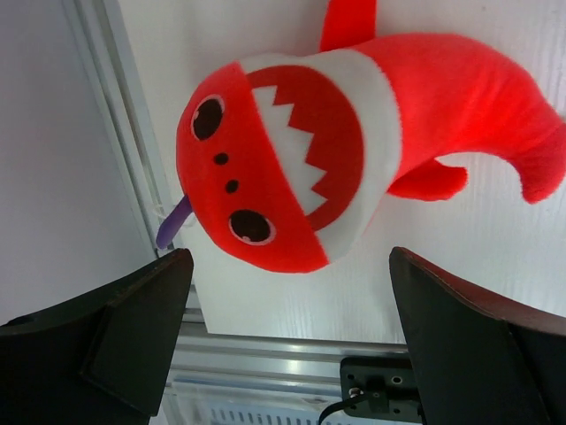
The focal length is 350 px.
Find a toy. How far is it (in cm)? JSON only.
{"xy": [294, 145], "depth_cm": 14.8}
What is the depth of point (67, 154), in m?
0.275
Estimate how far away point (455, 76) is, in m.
0.161
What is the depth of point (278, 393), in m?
0.352
